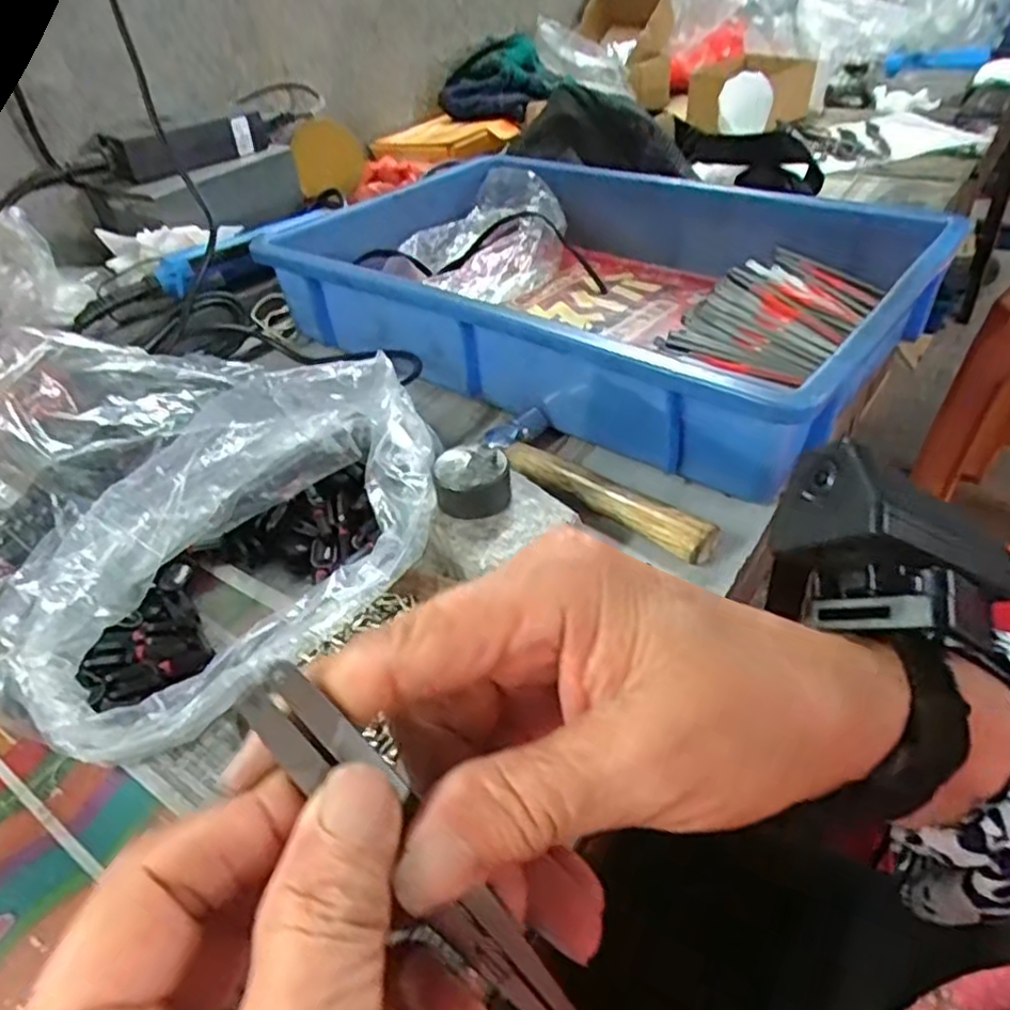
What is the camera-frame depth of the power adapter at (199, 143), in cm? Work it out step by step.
Edge pixels: (114, 166), (266, 131)
Physical size across the view ≈ 13.6 cm
Size in pixels = sqrt((266 - 114)^2 + (166 - 131)^2) = 156 px
Focal length ≈ 750 px
Distance = focal length * physical size / size in pixels = 750 * 13.6 / 156 = 65.4 cm
